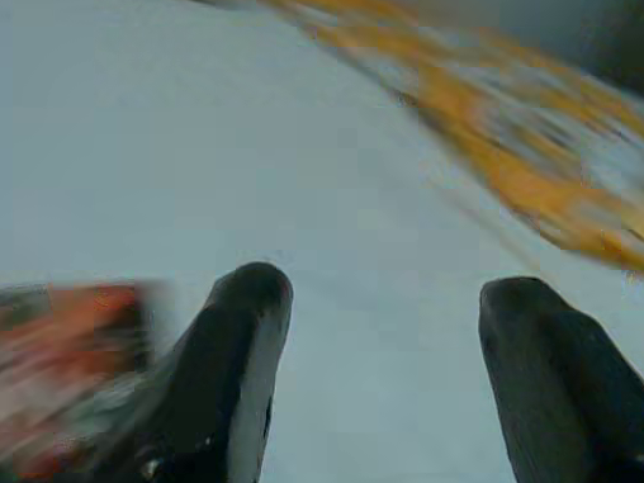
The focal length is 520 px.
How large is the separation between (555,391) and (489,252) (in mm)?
385

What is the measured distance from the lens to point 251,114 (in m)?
0.57

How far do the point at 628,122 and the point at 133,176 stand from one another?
85.7cm

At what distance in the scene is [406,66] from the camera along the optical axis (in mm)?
852

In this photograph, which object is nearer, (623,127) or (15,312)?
(15,312)

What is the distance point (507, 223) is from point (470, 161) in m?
0.13

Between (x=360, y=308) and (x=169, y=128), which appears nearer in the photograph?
(x=360, y=308)

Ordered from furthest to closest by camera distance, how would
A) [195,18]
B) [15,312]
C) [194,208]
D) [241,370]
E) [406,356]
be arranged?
1. [195,18]
2. [194,208]
3. [406,356]
4. [15,312]
5. [241,370]

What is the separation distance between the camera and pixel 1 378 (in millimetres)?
220

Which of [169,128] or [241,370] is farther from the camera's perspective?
[169,128]

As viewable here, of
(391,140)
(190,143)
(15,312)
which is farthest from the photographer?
(391,140)

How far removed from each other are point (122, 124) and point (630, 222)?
1.652 feet

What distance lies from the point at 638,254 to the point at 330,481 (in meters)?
0.38

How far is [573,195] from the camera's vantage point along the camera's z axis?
551 mm

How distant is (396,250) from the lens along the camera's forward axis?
406mm

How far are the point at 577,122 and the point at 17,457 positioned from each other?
0.85 metres

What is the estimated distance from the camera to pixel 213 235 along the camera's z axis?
371mm

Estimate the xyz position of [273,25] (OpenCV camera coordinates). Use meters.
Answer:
(-0.087, -0.383, 0.925)

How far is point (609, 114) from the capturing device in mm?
915

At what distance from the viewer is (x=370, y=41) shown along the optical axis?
95.4 cm

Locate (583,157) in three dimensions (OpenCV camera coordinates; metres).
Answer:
(0.344, -0.110, 0.666)

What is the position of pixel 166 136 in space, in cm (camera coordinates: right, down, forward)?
(-14.3, -9.7, 48.2)

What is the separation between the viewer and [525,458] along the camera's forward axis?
0.260ft
